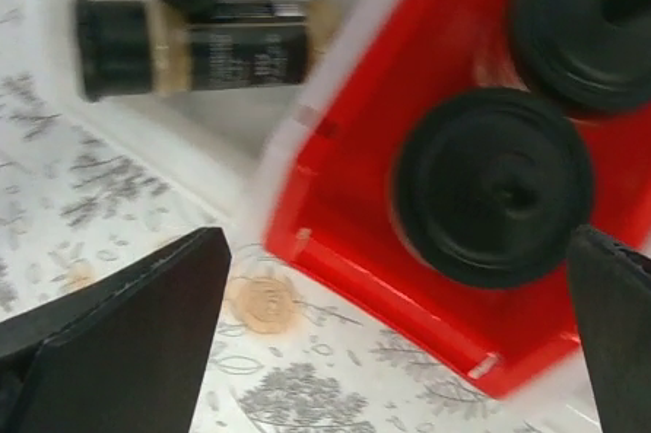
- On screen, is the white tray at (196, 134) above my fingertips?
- Yes
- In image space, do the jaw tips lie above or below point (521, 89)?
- Below
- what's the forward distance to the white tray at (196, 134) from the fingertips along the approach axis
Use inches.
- 4.2 inches
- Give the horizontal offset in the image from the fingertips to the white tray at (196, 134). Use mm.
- Left 89 millimetres
